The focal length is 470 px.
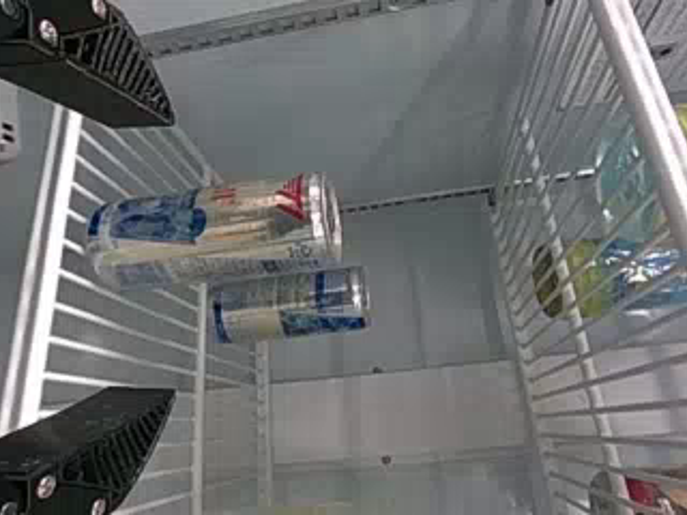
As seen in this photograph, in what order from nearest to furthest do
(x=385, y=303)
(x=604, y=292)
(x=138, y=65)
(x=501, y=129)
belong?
(x=138, y=65) < (x=604, y=292) < (x=501, y=129) < (x=385, y=303)

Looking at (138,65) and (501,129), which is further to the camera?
(501,129)

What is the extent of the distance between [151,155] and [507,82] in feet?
0.987

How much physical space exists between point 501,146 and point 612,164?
0.728 feet

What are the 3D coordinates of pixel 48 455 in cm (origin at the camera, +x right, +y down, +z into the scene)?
(-6.9, 4.7, 10.9)

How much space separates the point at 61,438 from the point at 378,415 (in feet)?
1.337

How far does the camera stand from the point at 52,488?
105mm

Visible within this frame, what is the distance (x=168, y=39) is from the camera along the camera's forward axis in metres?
0.301

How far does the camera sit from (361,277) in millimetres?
376

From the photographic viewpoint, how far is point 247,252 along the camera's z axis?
0.780 feet

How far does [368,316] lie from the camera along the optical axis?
38.3cm

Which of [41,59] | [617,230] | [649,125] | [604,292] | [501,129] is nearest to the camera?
[41,59]

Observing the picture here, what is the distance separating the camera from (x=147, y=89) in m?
0.149

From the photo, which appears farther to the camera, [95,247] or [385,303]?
[385,303]

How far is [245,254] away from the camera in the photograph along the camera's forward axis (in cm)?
23.8

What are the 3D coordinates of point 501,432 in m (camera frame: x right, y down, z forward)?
(0.158, 0.176, 0.467)

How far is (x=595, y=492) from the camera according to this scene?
30.7 cm

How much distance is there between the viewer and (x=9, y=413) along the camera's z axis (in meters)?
0.195

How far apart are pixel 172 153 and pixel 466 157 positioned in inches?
11.01

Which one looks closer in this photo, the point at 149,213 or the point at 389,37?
the point at 149,213

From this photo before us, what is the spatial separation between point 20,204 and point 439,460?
51.8 centimetres

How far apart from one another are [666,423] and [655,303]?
170 mm

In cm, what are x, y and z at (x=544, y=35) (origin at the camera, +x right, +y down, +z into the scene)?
(13.4, -14.8, 30.8)
